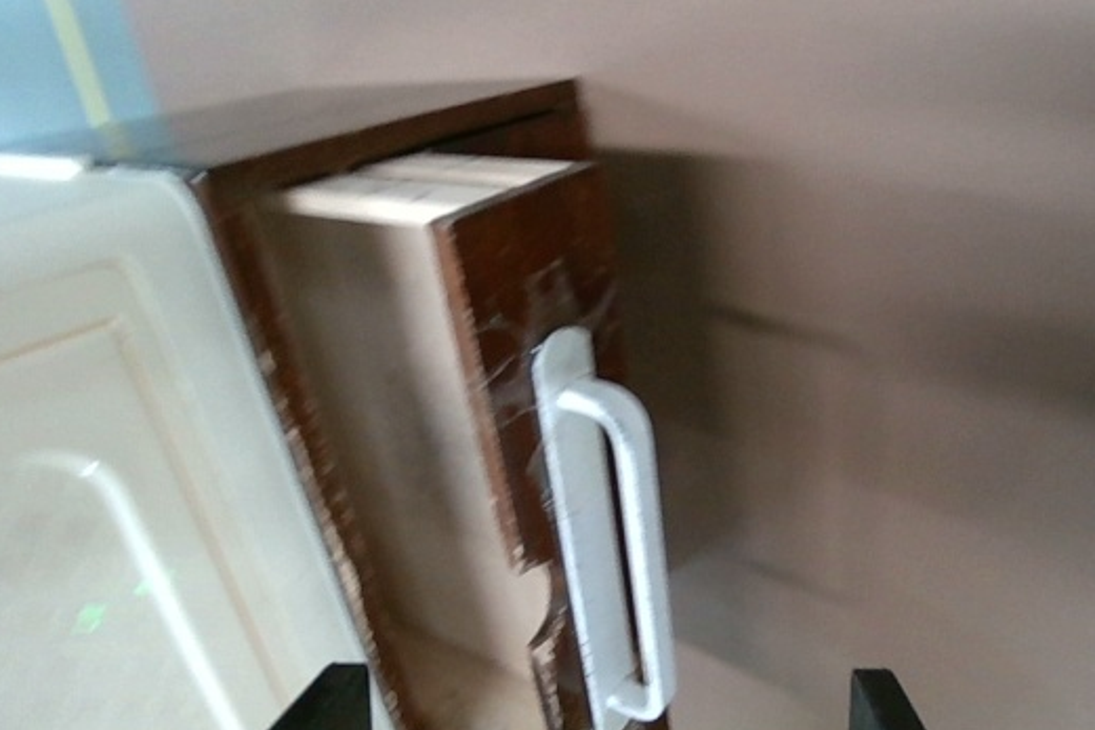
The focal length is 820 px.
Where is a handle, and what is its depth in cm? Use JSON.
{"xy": [581, 407], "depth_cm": 30.8}
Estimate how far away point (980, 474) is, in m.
0.405
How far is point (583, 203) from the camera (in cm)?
31.0
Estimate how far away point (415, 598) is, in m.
0.419
